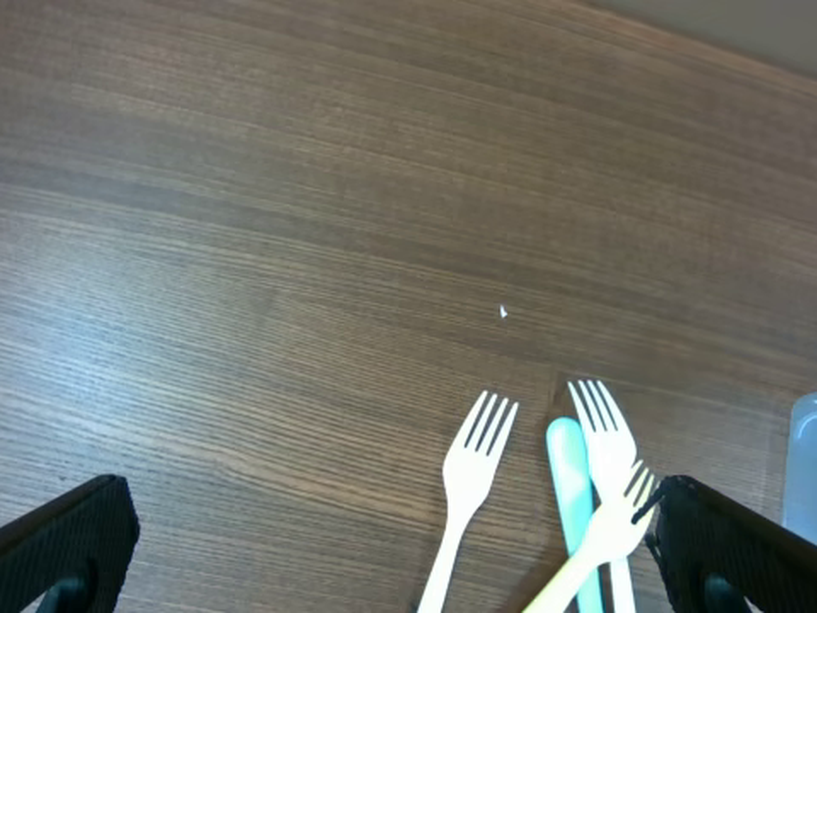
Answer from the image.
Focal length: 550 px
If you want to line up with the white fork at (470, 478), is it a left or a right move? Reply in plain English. In the photo, the white fork at (470, 478) is found to the right of the gripper.
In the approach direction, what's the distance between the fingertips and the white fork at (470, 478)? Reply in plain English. The fingertips would come level with the white fork at (470, 478) after a forward move of 14.7 centimetres.
